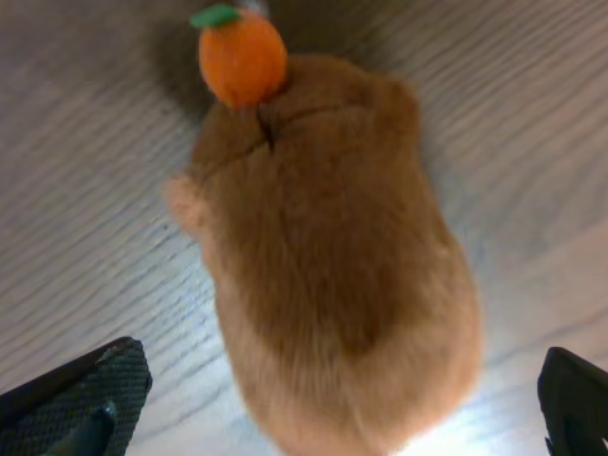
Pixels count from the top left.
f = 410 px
**Compare the depth of the spot at pixel (166, 333) and the spot at pixel (69, 374); which is closer to the camera?
(1) the spot at pixel (69, 374) (2) the spot at pixel (166, 333)**
(1) the spot at pixel (69, 374)

**Give me the range from the camera to the spot at pixel (158, 398).
(1) 27 centimetres (2) 19 centimetres**
(2) 19 centimetres

**Find the distance between the spot at pixel (109, 55) and the camera.
(1) 14 centimetres (2) 21 centimetres**
(1) 14 centimetres

**Along the optical axis, what's the offset from the spot at pixel (431, 122) to the spot at pixel (189, 360)?
(1) 3 centimetres (2) 5 centimetres**
(1) 3 centimetres

**Please compute the straight-line distance between the spot at pixel (431, 122) and the spot at pixel (158, 398).
(1) 4 centimetres (2) 7 centimetres (3) 10 centimetres (4) 17 centimetres**
(4) 17 centimetres

**I want to know how far the spot at pixel (393, 248) is from the camera.
(1) 4 centimetres (2) 6 centimetres (3) 13 centimetres (4) 8 centimetres**
(4) 8 centimetres

